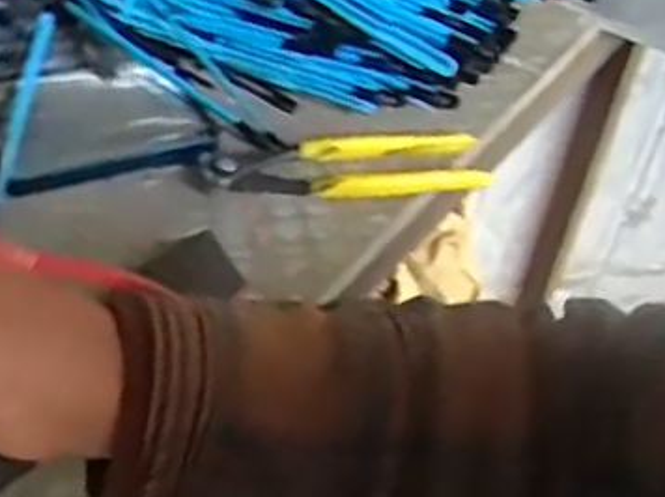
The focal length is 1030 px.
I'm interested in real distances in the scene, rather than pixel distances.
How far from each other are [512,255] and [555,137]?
0.490ft

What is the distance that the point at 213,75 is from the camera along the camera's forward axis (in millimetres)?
638

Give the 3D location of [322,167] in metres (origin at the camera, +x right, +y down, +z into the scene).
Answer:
(-0.006, -0.047, 0.596)

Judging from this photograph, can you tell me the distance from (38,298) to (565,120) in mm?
794

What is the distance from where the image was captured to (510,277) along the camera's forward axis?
114.7 cm

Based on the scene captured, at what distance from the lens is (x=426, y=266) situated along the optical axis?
108.5cm

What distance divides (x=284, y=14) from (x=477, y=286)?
0.57 metres

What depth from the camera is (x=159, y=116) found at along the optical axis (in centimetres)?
61.5

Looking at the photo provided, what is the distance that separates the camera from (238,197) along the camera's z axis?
1.897 ft

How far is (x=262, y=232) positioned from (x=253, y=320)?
0.23 metres

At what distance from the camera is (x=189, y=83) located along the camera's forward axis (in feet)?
2.08

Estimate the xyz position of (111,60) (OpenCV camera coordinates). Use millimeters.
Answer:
(-140, -119, 647)

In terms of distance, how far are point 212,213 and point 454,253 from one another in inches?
22.21

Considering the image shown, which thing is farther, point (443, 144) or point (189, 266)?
point (443, 144)

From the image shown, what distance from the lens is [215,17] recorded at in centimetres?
64.4

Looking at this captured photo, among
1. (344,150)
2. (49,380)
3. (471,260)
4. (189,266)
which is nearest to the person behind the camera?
(49,380)

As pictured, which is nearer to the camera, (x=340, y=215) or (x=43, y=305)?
(x=43, y=305)

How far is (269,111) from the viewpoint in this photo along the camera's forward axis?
0.65 metres

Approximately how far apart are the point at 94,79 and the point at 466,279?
0.58 meters

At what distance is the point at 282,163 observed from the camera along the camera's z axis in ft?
1.94

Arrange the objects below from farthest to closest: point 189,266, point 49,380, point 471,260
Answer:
1. point 471,260
2. point 189,266
3. point 49,380

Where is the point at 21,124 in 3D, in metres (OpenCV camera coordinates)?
(-0.175, -0.070, 0.573)

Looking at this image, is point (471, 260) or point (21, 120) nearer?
point (21, 120)
